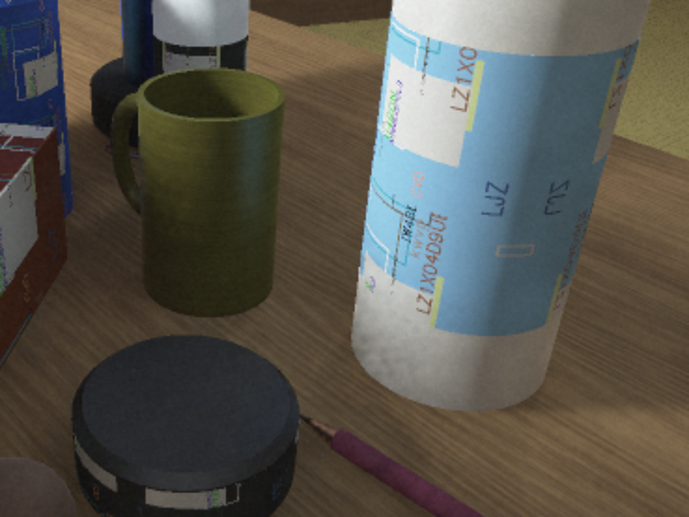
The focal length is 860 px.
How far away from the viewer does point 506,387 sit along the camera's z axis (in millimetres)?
380

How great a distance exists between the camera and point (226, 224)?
39.4 centimetres

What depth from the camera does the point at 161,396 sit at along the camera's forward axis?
0.314 metres

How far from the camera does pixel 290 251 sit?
18.89 inches

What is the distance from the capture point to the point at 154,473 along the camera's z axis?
0.928 feet

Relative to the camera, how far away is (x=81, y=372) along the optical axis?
37.3 cm

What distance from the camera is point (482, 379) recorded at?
1.224 feet

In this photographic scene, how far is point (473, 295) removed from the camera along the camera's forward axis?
0.350 m
